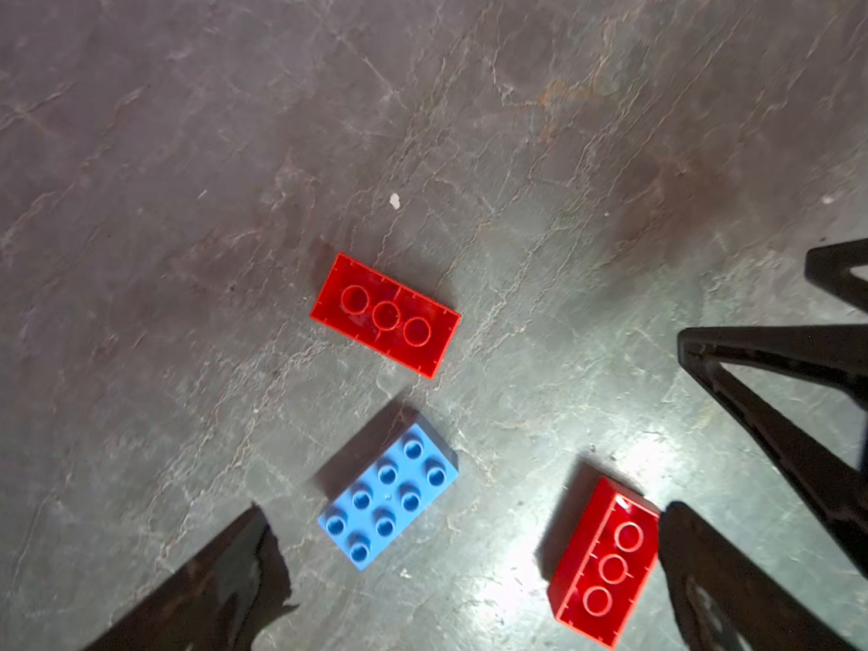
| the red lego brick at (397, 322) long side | 6 centimeters |
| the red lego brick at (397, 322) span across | 3 centimeters |
